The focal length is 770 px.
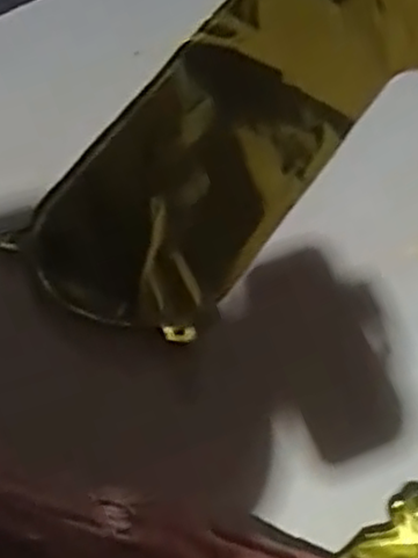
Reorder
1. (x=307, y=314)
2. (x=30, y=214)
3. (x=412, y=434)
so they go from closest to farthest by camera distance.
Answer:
(x=412, y=434), (x=307, y=314), (x=30, y=214)

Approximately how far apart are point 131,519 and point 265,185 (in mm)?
239

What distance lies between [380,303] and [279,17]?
0.729ft

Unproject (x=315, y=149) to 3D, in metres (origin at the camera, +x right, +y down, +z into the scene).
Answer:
(0.063, -0.075, 0.465)

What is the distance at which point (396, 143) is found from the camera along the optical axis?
45.7 centimetres

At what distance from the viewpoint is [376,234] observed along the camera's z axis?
0.424 m

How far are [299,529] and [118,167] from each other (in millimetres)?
232

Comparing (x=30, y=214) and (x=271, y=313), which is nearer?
(x=271, y=313)

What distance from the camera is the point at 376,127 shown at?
46.8 cm

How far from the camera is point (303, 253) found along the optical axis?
0.418 metres

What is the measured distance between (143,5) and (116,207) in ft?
0.680

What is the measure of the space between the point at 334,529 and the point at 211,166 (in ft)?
0.725

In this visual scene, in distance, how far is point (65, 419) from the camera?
0.376 metres

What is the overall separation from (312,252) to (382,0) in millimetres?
213

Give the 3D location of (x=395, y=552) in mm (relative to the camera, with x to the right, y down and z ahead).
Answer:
(78, 114, 307)

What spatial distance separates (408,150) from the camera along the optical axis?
45.3 cm

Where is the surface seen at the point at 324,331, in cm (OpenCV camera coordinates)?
(5.9, 2.7, 39.0)

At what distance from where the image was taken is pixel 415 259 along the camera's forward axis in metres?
0.417

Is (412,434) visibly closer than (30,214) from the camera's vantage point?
Yes

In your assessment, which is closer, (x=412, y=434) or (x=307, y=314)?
(x=412, y=434)

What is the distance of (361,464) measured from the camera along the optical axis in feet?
1.141

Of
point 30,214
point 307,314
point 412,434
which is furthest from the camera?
point 30,214

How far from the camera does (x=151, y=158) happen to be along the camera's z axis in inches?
17.97
